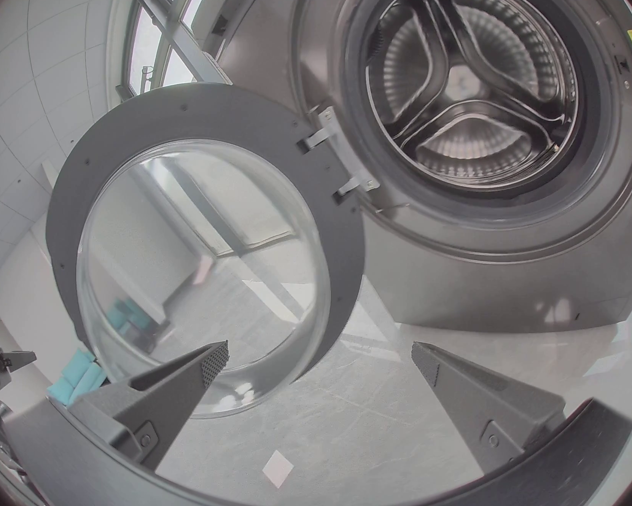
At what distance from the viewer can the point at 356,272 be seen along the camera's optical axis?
28.3 centimetres

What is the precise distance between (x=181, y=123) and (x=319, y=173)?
177mm

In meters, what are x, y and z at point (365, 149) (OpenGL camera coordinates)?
(0.066, 0.138, -0.241)

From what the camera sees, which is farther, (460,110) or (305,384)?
(305,384)

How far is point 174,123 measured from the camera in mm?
168

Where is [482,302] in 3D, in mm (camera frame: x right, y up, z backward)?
(310, -96, -299)

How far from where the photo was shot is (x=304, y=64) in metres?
0.19

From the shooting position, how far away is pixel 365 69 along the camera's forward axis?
17.7cm

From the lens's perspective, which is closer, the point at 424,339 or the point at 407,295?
the point at 407,295

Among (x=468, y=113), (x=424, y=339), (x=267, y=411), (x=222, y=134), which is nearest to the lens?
(x=222, y=134)

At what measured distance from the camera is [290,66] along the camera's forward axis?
0.647ft

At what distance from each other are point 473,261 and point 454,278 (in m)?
0.06

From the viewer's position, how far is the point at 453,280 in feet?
1.00

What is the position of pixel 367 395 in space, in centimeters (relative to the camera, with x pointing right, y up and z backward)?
(12.7, -35.2, -42.2)

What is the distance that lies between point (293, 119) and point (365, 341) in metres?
0.58

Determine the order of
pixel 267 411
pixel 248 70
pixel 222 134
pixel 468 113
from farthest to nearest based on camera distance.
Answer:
1. pixel 267 411
2. pixel 468 113
3. pixel 248 70
4. pixel 222 134

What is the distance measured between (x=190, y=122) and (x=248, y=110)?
0.227 ft

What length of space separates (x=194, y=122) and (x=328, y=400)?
64.5 cm

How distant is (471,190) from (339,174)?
203 millimetres

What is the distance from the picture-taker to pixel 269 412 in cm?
52.5

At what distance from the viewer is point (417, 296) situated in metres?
0.39

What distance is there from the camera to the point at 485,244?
230 millimetres
